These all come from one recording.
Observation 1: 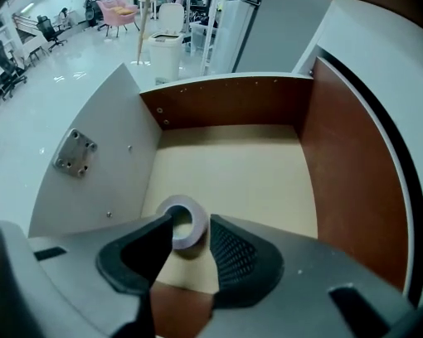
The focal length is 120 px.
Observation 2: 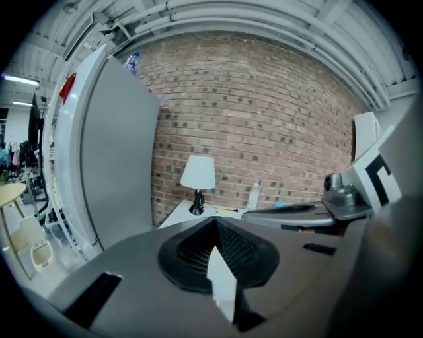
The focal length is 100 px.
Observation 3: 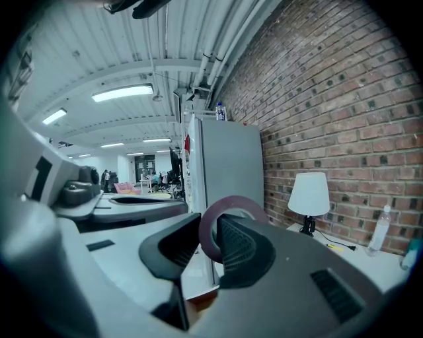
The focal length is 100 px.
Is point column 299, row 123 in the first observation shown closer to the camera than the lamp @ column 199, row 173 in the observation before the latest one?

yes

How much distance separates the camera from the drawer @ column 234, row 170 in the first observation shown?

19.8 cm

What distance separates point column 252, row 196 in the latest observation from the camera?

71.1 cm

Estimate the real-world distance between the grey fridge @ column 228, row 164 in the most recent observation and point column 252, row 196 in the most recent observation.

31.5 cm

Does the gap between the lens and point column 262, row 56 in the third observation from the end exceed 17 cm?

yes

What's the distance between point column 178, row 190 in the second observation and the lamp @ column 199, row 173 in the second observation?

35.1 cm

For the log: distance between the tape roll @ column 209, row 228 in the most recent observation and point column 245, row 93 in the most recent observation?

126.5 cm

